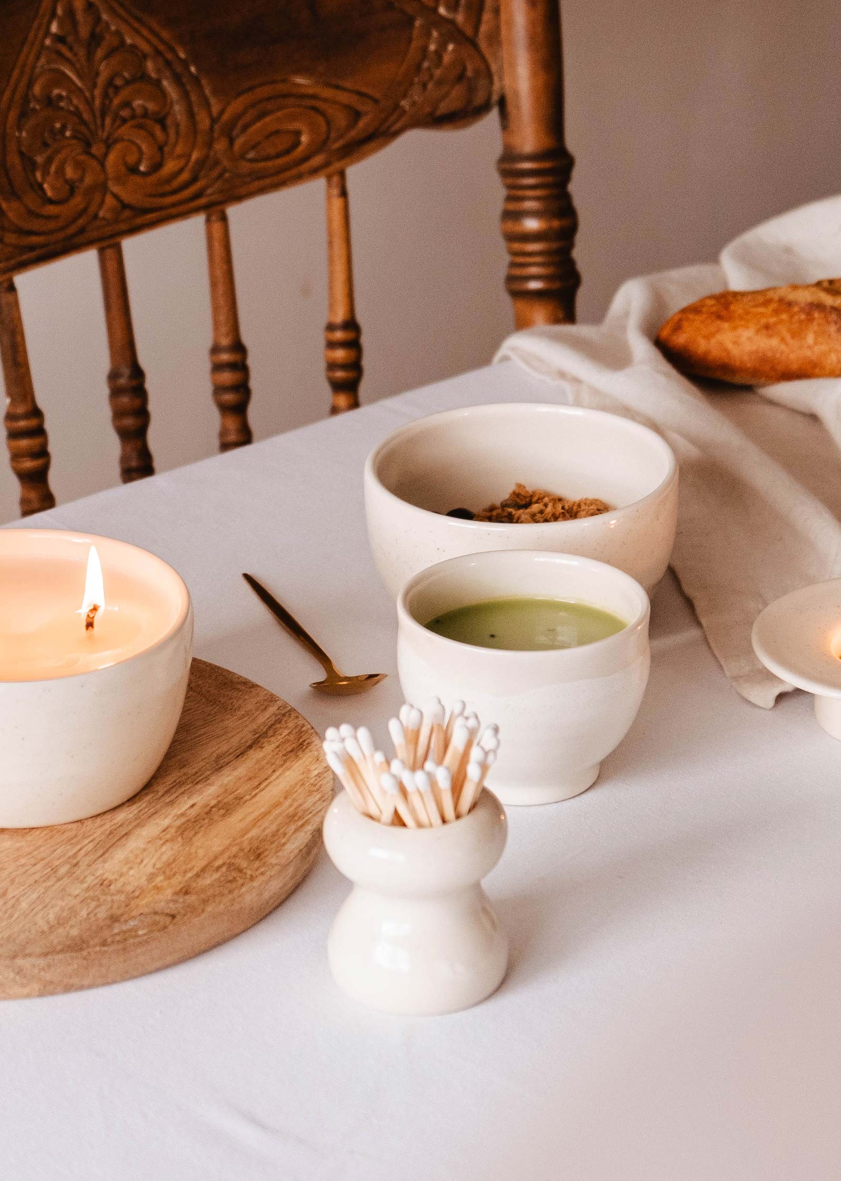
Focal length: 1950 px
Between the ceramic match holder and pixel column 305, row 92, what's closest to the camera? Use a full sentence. Comparing how far the ceramic match holder and pixel column 305, row 92 are from the camera, the nearer is the ceramic match holder.
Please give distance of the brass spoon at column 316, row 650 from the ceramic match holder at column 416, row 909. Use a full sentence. The estimated distance from the ceramic match holder at column 416, row 909 to the brass spoon at column 316, row 650 is 22.0 cm.
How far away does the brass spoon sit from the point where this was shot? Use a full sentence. The camera is separated from the brass spoon by 85.1 cm.
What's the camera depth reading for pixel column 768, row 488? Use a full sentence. Seen from the camera, pixel column 768, row 488 lies at a depth of 96.6 cm.
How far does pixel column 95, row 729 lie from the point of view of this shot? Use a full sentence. From where the picture was taken, pixel column 95, row 729 is about 69.5 cm away.
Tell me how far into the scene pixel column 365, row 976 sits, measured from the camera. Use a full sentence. The range from the camera to pixel column 365, row 976 is 65.8 cm.
